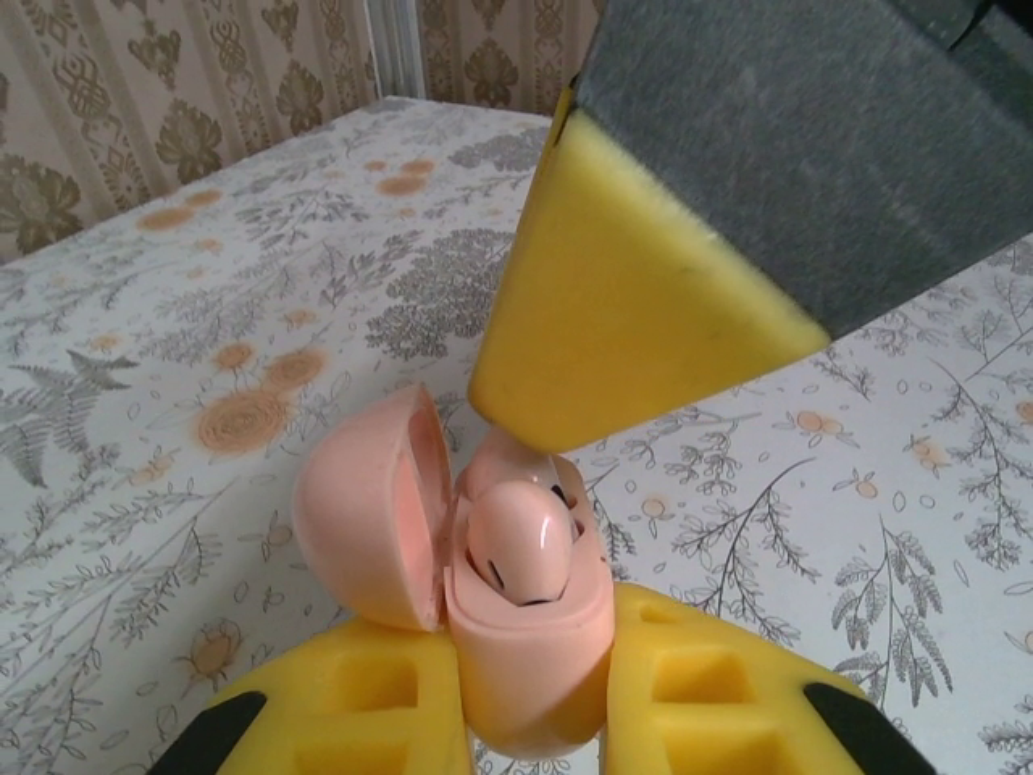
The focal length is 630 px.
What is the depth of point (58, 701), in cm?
19.9
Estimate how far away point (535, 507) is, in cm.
7.3
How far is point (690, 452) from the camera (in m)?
0.276
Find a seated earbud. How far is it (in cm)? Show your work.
Position in the image: (518, 532)
Endpoints: (521, 481), (521, 604)
Span in pixels = 604 - 481 = 123 px
Actual span: about 1.4 cm
Distance = focal length * actual span / span in pixels = 630 * 1.4 / 123 = 7.2 cm
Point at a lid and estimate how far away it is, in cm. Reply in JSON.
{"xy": [375, 483], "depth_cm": 6.8}
